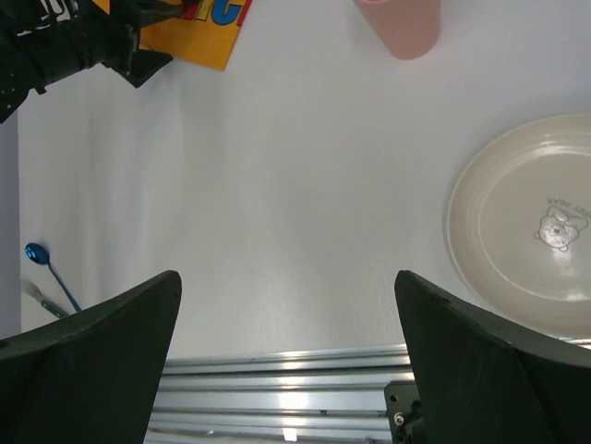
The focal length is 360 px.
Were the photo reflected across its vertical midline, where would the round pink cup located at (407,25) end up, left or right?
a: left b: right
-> a
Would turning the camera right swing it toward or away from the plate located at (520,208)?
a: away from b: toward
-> b
